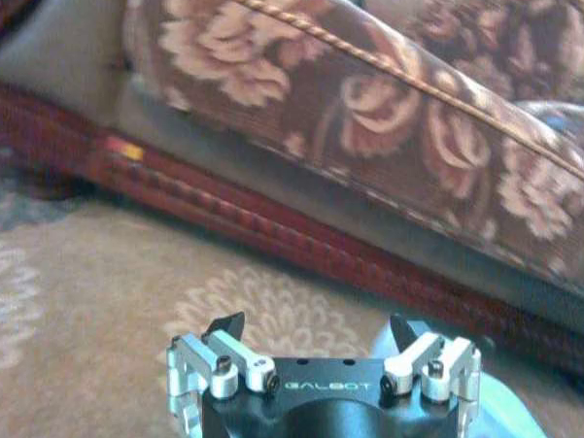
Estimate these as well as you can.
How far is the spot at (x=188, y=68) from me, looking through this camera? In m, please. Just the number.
0.471
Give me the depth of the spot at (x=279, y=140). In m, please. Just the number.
0.518
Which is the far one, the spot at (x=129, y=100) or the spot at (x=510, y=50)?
spot at (x=510, y=50)
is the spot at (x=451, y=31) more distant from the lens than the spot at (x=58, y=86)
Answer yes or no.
yes
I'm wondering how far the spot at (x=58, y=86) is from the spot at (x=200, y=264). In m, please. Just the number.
0.341
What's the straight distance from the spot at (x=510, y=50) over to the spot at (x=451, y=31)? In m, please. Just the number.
0.254
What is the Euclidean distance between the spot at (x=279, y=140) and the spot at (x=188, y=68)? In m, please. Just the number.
0.158
